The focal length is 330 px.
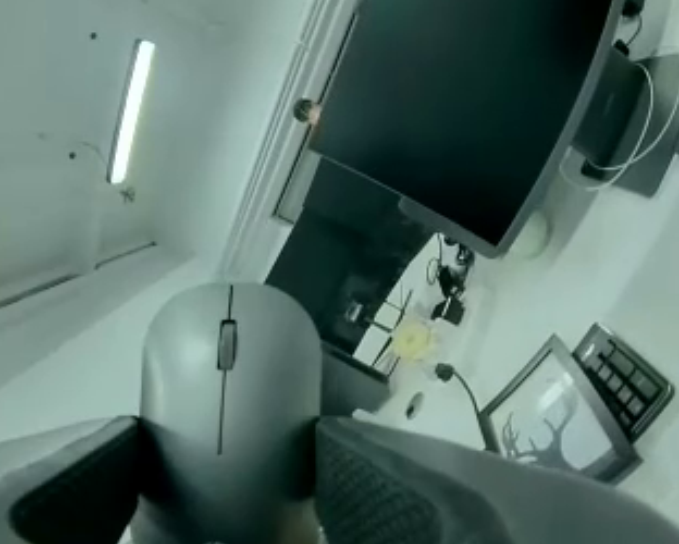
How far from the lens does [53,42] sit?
1420 mm

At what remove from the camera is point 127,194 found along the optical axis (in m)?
2.528

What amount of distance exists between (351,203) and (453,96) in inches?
21.02

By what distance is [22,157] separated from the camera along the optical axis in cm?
163.4

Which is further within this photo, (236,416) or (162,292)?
(162,292)

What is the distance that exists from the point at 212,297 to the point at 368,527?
83 mm

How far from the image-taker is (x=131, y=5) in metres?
1.882

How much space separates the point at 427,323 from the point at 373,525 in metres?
0.798

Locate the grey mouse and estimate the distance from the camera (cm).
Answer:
[227,436], 9.3 cm

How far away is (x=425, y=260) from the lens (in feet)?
3.794

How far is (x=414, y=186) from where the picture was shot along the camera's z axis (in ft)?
1.496

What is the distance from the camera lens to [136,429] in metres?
0.089

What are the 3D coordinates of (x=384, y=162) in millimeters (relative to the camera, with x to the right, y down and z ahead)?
(66, -150, 455)

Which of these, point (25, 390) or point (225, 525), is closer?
point (225, 525)

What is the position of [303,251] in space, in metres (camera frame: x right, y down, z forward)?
(-0.111, -0.064, 1.035)

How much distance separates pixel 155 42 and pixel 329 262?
298.9 centimetres

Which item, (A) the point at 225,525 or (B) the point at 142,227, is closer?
(A) the point at 225,525

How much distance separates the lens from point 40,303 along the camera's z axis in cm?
212.4
